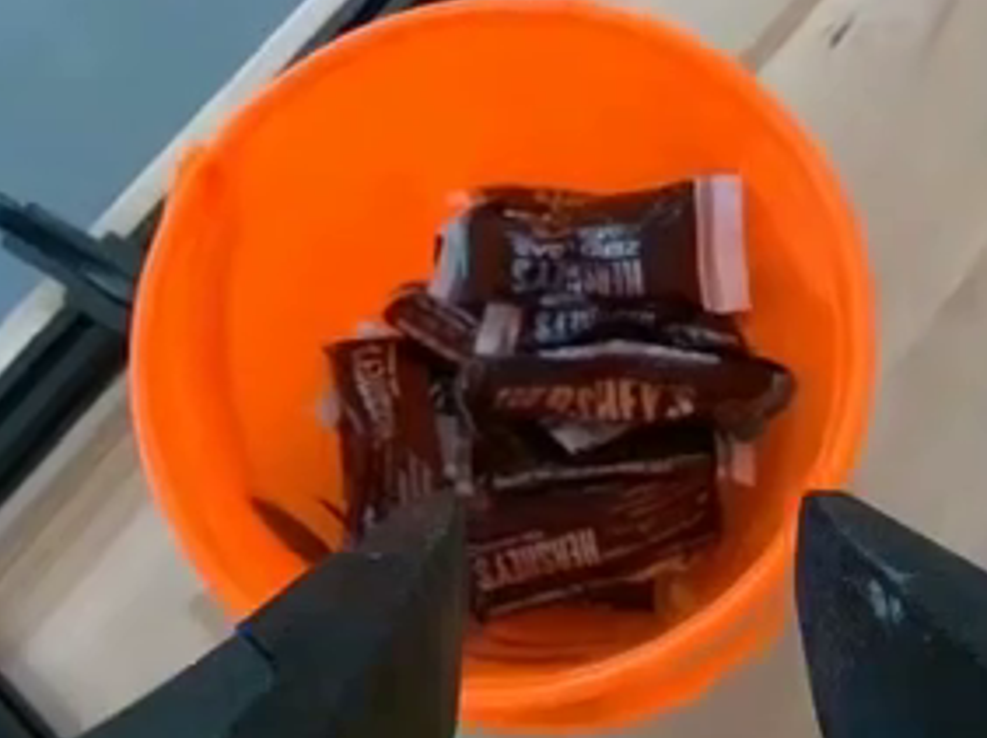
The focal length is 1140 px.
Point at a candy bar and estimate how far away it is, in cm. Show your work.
Pixel: (537, 243)
Edge pixels: (442, 243), (740, 243)
Span in the image = 740 - 442 = 298 px
Actual span ~ 6.9 cm
Depth = focal length * actual span / span in the image = 1140 * 6.9 / 298 = 26.4 cm
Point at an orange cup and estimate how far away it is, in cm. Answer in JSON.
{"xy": [537, 92], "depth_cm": 26.0}
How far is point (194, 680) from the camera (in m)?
0.07
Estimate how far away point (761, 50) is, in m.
0.36
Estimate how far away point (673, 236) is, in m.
0.26
